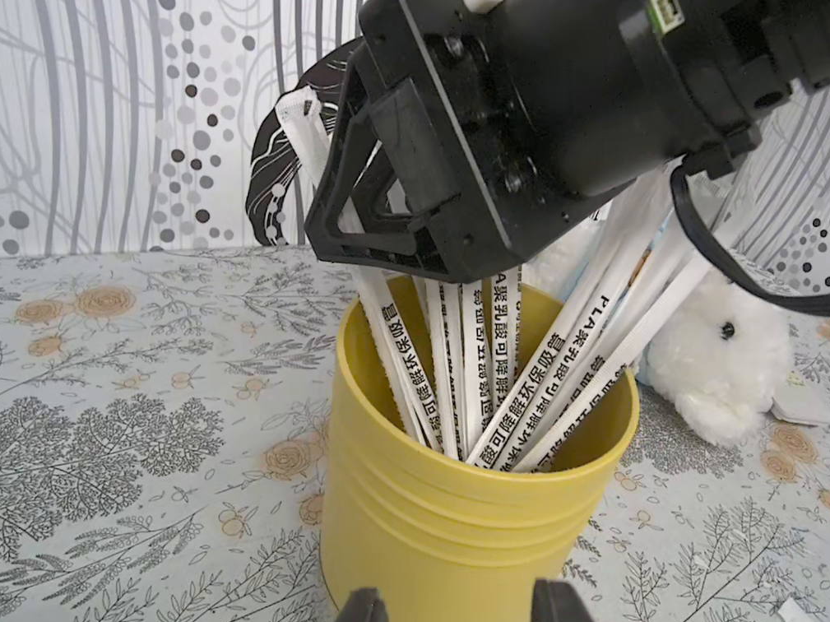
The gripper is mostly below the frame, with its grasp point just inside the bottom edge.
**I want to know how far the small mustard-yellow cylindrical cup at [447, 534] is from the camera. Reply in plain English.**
Depth: 0.18 m.

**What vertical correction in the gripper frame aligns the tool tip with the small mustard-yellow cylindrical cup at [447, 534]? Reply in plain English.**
Go 0.06 m down.

